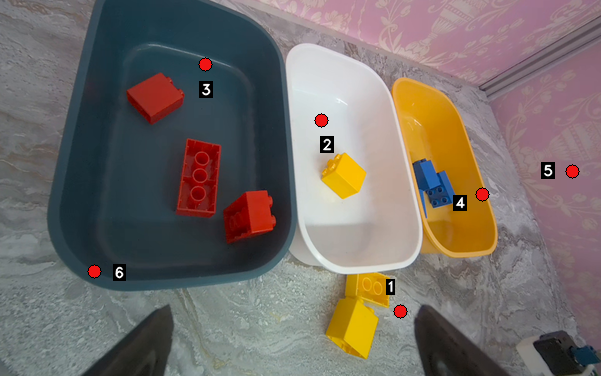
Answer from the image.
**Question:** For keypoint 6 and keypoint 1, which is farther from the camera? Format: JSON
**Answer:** {"value": "keypoint 1"}

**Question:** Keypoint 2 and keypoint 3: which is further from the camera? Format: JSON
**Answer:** {"value": "keypoint 2"}

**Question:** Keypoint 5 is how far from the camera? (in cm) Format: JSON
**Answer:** {"value_cm": 60.0}

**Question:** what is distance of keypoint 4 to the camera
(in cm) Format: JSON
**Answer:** {"value_cm": 39.7}

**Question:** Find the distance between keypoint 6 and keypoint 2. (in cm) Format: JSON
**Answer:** {"value_cm": 29.0}

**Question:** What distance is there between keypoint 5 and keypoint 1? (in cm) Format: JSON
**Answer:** {"value_cm": 58.4}

